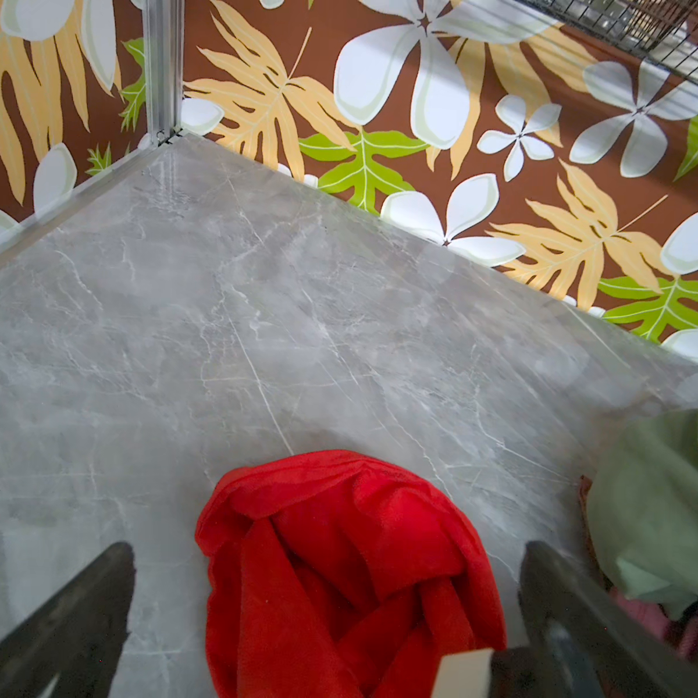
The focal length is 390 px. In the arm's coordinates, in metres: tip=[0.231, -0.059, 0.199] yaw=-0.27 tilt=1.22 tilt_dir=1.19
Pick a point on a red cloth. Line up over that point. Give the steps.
Red cloth: at (349, 570)
Going straight down, the gripper lands at: (237, 650)
Offset right in the image: about 0.060 m
Offset up in the image: about 0.037 m
Image right, in the arm's axes = (cos(yaw), sin(yaw)) = (cos(-0.27), sin(-0.27)) = (0.964, -0.267)
Image up, in the arm's axes = (-sin(yaw), cos(yaw)) = (0.267, 0.964)
Move = offset right * image right + offset up * image up = 0.060 * (0.964, -0.267) + 0.037 * (0.267, 0.964) = (0.068, 0.020) m
Goal = tip + move = (0.231, -0.059) + (0.068, 0.020) = (0.299, -0.039) m
Length of the move = sqrt(0.068^2 + 0.020^2) = 0.071 m
Already lined up (within 0.02 m)? 0.071 >= 0.02, so no
